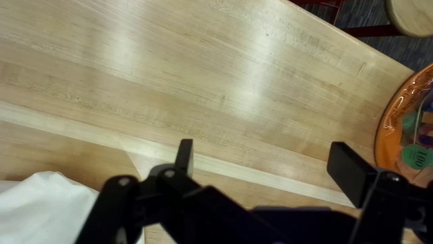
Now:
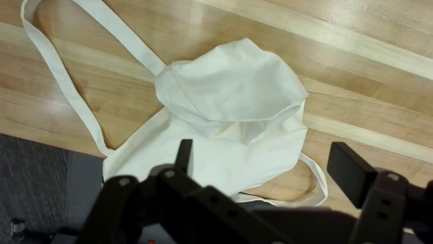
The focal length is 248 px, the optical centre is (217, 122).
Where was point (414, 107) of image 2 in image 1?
[247, 203]
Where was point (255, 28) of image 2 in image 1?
[86, 147]
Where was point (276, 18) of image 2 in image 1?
[107, 139]
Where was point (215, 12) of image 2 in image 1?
[41, 134]
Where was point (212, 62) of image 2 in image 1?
[25, 191]
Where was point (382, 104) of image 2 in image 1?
hidden
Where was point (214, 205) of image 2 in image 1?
on the gripper
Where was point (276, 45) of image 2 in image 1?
[111, 160]
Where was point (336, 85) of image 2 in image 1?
hidden
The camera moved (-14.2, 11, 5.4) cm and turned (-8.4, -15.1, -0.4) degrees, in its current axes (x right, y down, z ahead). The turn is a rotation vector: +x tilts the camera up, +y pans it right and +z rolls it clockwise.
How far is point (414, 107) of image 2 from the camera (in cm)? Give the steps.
In image 1: (247, 203)
Lens distortion: small
Without the rotation = (247, 203) rotated by (8.4, 15.1, 0.4) degrees = (314, 169)
Disparity in x = 314 - 414 = -100 px
Pixels from centre = 314 - 217 = 97 px
Depth = (focal length * move right - pixels from centre * move ahead) / disparity = (248 * (-14.2) - 97 * 5.4) / (-100) = (-3521.6 - 523.8) / (-100) = -4045.4 / (-100) = 40.5 cm
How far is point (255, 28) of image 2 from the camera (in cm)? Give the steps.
In image 1: (86, 147)
Lens distortion: small
Without the rotation = (86, 147) rotated by (8.4, 15.1, 0.4) degrees = (161, 109)
Disparity in x = 161 - 255 = -94 px
Pixels from centre = 161 - 217 = -56 px
Depth = (focal length * move right - pixels from centre * move ahead) / disparity = (248 * (-14.2) - (-56) * 5.4) / (-94) = (-3521.6 - (-302.4)) / (-94) = -3219.2 / (-94) = 34.2 cm
